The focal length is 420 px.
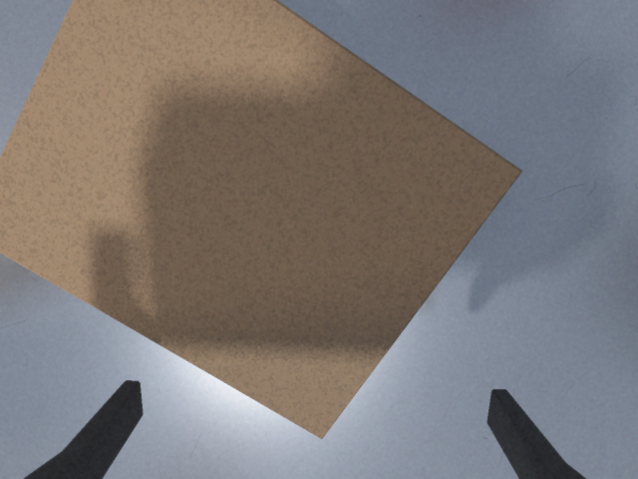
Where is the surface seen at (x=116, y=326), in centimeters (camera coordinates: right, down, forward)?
(-8.6, 3.7, 17.7)

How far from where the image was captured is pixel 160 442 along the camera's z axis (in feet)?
0.619

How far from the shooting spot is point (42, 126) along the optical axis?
117 millimetres

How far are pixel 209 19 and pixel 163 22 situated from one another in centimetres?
1.2

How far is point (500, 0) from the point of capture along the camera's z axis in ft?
0.482

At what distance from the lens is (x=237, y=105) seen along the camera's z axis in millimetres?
115

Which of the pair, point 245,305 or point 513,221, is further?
point 513,221

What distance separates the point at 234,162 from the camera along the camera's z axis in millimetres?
118

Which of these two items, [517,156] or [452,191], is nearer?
[452,191]

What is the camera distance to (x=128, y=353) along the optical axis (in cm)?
17.9

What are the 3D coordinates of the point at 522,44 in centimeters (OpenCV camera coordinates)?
(7.3, -7.0, 15.0)

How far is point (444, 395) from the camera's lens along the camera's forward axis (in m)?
0.181

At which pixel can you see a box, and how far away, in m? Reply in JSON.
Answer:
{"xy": [240, 193], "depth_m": 0.120}

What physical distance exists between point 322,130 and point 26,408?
0.183m

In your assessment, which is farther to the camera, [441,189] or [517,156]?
[517,156]

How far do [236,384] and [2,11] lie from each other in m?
0.157

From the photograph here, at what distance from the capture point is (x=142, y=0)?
0.360 feet
